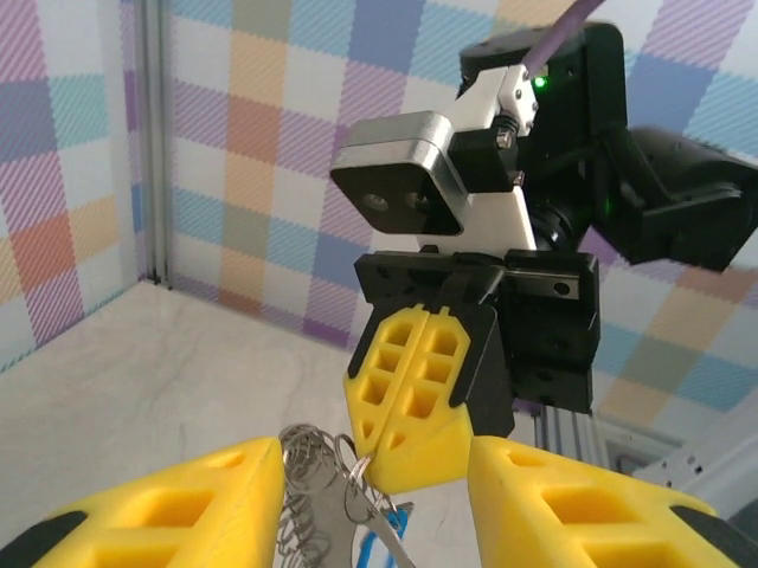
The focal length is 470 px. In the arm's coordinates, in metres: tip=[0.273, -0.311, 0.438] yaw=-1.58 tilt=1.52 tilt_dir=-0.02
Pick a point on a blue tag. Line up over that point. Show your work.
Blue tag: at (379, 547)
Going straight down, the gripper lands: below the picture
Gap right in the picture ≈ 0.017 m
Gap up in the picture ≈ 0.031 m
Picture right, in the arm's axes = (cos(yaw), sin(yaw)) = (cos(-1.58), sin(-1.58)) = (-0.009, -1.000)
Picture up, in the arm's axes = (-sin(yaw), cos(yaw)) = (1.000, -0.009)
Move = gap right · picture right + gap up · picture up = 0.017 · (-0.009, -1.000) + 0.031 · (1.000, -0.009) = (0.031, -0.017) m
Target = tip + move = (0.273, -0.311) + (0.031, -0.017) = (0.304, -0.328) m
Length of the move = √(0.031² + (-0.017)²) = 0.035 m
Lined up already (within 0.02 m)? 0.035 ≥ 0.02, so no
